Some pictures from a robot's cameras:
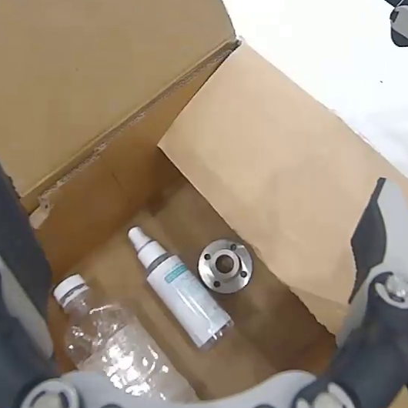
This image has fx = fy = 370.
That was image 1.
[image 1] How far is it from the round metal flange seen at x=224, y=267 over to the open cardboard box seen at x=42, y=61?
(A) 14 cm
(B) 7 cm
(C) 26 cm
(C) 26 cm
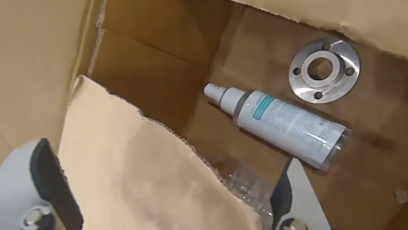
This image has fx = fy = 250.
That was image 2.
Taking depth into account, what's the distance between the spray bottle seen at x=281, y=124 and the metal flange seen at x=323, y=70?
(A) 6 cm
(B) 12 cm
(A) 6 cm
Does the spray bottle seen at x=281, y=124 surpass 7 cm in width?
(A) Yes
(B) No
(B) No
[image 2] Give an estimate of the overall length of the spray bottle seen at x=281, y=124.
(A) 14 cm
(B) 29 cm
(A) 14 cm
